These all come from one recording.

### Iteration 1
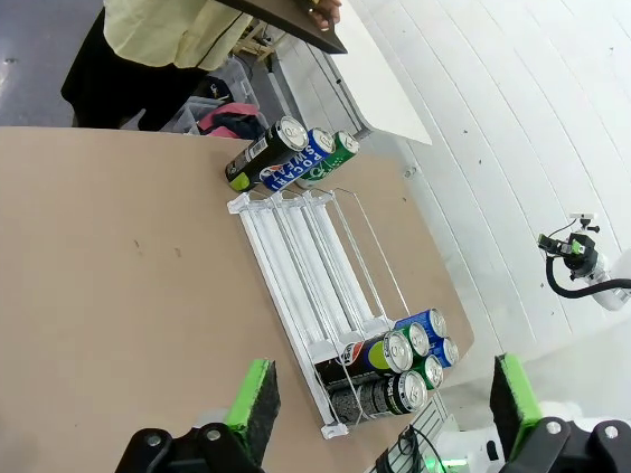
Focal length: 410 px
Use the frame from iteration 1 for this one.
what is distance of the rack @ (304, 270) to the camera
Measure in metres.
0.66
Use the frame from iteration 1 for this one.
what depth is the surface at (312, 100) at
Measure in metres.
2.57

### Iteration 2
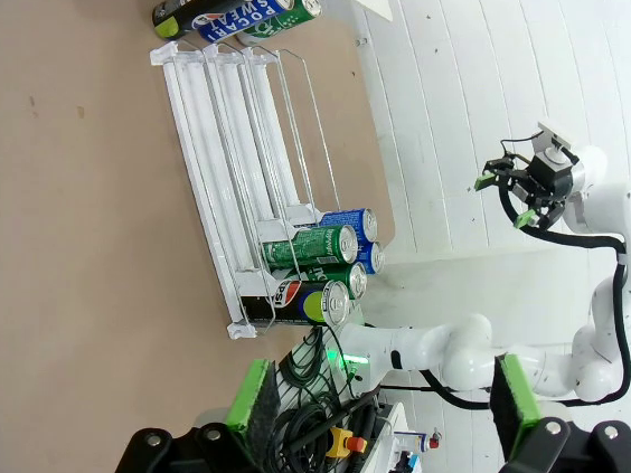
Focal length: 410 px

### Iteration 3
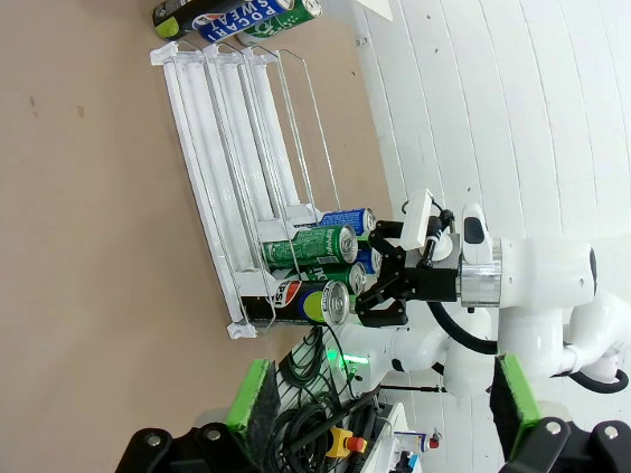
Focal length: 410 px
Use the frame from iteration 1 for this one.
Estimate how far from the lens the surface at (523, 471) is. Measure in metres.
0.07

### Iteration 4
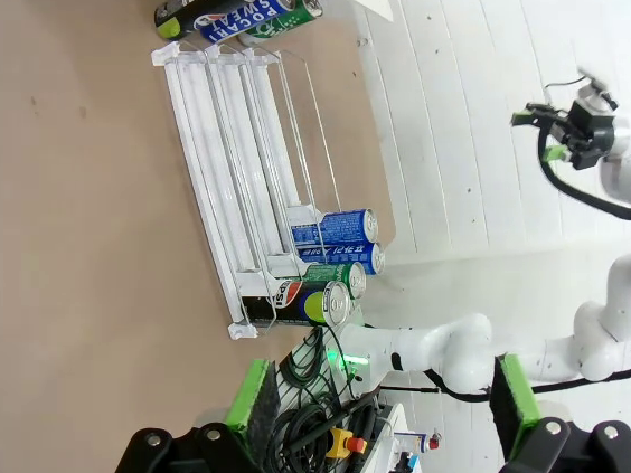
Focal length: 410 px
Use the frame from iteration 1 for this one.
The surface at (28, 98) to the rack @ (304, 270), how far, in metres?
1.43
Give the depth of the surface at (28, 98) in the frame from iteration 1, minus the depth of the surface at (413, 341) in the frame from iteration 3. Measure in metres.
0.32
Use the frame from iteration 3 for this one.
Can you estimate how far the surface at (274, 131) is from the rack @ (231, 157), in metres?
0.13
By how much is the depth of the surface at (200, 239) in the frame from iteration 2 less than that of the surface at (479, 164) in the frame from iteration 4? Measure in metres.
1.29
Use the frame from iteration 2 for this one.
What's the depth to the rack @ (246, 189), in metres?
0.56
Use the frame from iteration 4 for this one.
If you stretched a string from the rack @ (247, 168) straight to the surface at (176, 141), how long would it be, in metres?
0.13
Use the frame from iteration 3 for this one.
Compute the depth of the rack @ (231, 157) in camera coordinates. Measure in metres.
0.53
